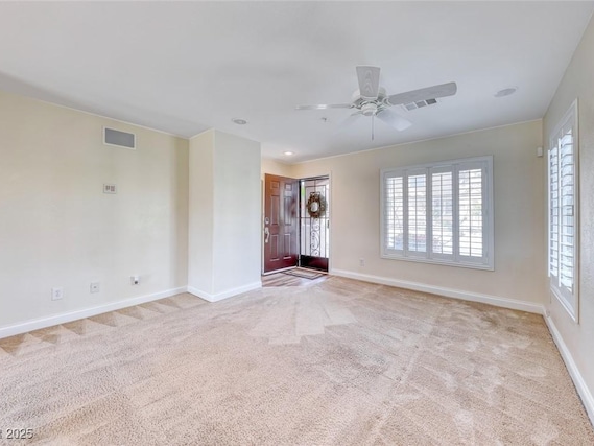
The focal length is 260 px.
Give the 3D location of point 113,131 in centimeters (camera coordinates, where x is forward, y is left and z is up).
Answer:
(355, 238, 120)

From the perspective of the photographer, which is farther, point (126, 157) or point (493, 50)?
point (126, 157)

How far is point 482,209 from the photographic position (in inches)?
144

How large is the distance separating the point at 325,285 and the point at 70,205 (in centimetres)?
376

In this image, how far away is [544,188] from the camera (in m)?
3.17

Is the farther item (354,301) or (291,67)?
(354,301)

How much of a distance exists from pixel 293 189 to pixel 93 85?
4137 mm

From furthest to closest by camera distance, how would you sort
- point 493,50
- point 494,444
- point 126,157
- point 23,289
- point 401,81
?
point 126,157
point 23,289
point 401,81
point 493,50
point 494,444

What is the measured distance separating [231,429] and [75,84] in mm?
3241

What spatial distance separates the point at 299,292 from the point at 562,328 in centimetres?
313

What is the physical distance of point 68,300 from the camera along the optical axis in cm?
325

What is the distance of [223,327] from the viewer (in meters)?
3.02

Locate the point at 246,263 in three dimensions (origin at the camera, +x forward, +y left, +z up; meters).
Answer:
(4.42, 0.82, -0.68)

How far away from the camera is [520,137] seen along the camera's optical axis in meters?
3.40

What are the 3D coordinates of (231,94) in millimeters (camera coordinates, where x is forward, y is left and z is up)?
(2764, 669, 1327)

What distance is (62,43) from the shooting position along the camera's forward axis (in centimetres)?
200

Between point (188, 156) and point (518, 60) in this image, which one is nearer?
point (518, 60)

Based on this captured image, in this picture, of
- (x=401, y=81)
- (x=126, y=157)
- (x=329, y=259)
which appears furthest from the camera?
(x=329, y=259)

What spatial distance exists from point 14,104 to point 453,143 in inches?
215

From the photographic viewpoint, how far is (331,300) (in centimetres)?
394

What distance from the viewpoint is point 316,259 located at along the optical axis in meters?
6.13

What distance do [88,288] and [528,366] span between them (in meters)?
4.72

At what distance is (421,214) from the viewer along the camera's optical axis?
4286 millimetres
